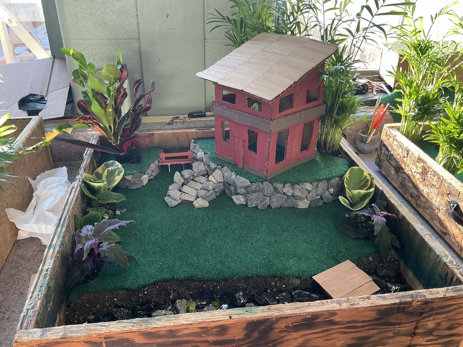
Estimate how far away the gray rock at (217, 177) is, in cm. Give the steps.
Edges: (209, 179), (223, 178)
Real size ≈ 4.3 cm
Size in pixels = √((223 − 209)² + (179 − 178)²) = 14 px
Focal length ≈ 370 px
Depth = focal length × real size ÷ size in pixels = 370 × 4.3 ÷ 14 = 113.6 cm
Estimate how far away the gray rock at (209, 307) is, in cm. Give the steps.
Edges: (202, 309), (216, 308)
Real size ≈ 3.6 cm
Size in pixels = √((216 − 202)² + (309 − 308)²) = 14 px
Depth = focal length × real size ÷ size in pixels = 370 × 3.6 ÷ 14 = 95.1 cm
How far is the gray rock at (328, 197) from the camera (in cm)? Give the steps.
Edges: (324, 192), (332, 201)
Real size ≈ 3.5 cm
Size in pixels = √((332 − 324)² + (201 − 192)²) = 12 px
Depth = focal length × real size ÷ size in pixels = 370 × 3.5 ÷ 12 = 107.9 cm
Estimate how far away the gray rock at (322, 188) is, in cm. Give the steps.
Edges: (324, 180), (319, 196)
Real size ≈ 5.7 cm
Size in pixels = √((324 − 319)² + (196 − 180)²) = 17 px
Depth = focal length × real size ÷ size in pixels = 370 × 5.7 ÷ 17 = 124.1 cm
